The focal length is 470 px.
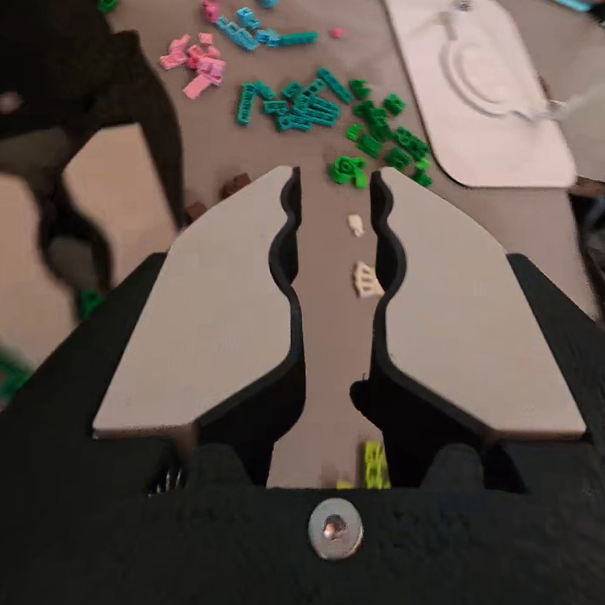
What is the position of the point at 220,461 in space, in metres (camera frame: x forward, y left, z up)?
(0.066, 0.010, -0.019)

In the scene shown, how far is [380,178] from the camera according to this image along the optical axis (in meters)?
0.114

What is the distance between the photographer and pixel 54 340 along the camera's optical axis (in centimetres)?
15.1

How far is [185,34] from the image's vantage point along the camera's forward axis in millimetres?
290

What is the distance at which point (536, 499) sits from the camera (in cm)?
6.0

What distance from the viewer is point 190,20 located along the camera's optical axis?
0.294 m

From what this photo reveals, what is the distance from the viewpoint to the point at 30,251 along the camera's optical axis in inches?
5.78

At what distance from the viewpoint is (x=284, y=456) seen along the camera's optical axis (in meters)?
0.256

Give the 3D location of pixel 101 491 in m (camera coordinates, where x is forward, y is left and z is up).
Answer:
(0.065, 0.024, -0.021)

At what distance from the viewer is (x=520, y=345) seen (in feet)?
0.249

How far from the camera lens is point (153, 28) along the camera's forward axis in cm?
28.2
